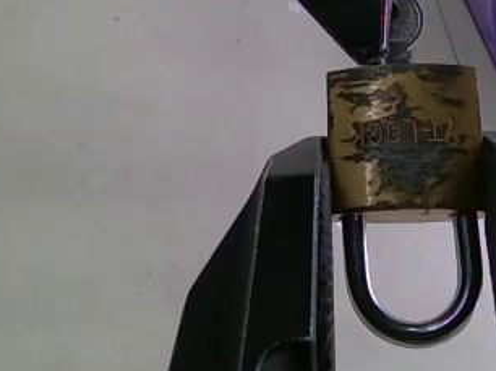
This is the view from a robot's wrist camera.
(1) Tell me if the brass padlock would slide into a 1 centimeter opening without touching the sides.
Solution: Nope
